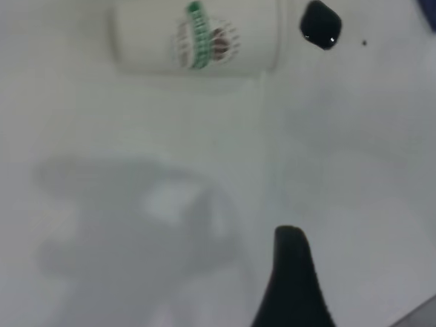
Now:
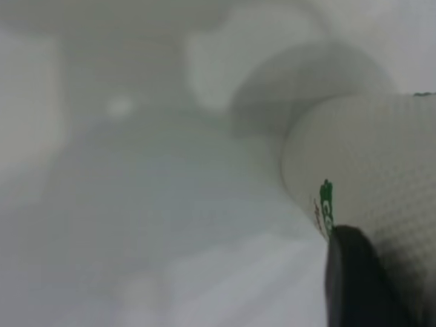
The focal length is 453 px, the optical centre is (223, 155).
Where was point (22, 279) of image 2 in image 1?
out of view
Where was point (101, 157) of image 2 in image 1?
[35, 77]
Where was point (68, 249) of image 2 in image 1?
[20, 130]
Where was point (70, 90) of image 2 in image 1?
[15, 42]
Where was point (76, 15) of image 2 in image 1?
[16, 5]
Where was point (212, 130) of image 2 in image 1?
[97, 60]
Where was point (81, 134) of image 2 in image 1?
[23, 65]
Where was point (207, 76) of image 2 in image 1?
[90, 30]
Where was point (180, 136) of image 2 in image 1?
[79, 63]
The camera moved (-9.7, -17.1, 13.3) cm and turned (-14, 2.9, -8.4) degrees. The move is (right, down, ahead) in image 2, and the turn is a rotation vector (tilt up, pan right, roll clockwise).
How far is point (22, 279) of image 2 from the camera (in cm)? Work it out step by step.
In image 1: out of view, so can't triangulate
Depth ≈ 19.9 cm
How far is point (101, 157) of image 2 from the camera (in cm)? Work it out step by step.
In image 1: (35, 77)
Lens distortion: small
With the camera's turn undone = (35, 77) rotated by (14, -2.9, 8.4) degrees = (14, -80)
Disparity in y = -80 - 157 = -237 px
Pixels from centre = -80 - 155 = -235 px
Depth = (focal length * move down - pixels from centre * move ahead) / disparity = (453 * (-17.1) - (-235) * 13.3) / (-237) = (-7746.3 - (-3125.5)) / (-237) = -4620.8 / (-237) = 19.5 cm
